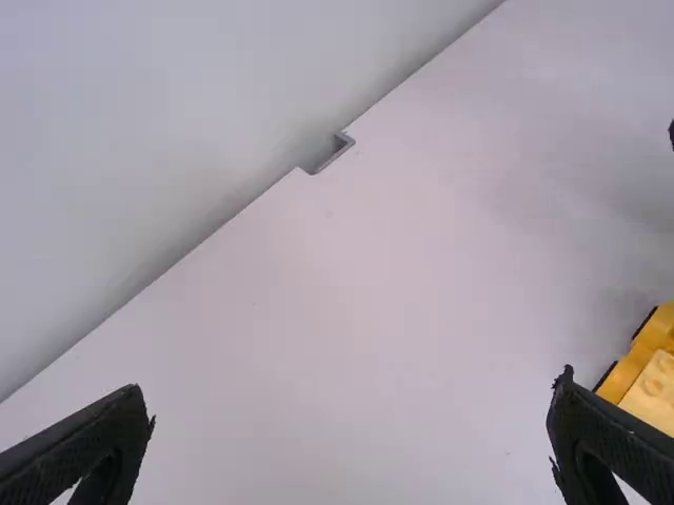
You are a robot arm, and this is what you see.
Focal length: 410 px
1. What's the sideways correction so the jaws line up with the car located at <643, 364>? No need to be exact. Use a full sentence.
To line the gripper up with the car located at <643, 364>, it needs to move 18 centimeters to the right.
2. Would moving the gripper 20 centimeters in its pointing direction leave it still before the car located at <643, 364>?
No.
